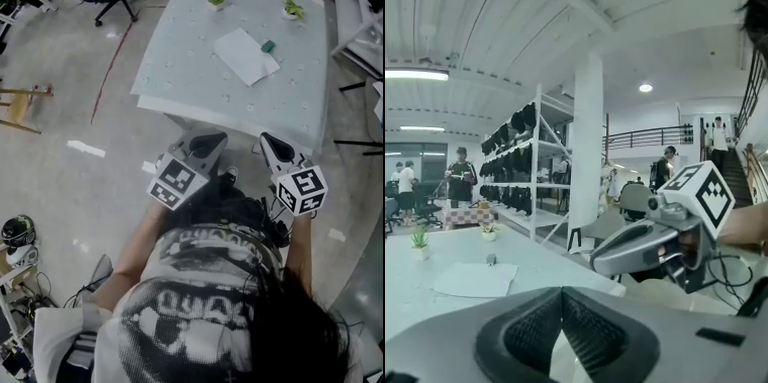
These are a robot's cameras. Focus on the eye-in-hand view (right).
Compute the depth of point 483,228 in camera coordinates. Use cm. About 56.9 cm
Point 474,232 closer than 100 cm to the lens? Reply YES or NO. YES
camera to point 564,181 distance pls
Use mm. About 1799 mm
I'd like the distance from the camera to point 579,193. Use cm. About 164.7 cm
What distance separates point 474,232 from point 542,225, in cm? About 90.8 cm
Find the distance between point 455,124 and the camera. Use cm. About 386.5 cm
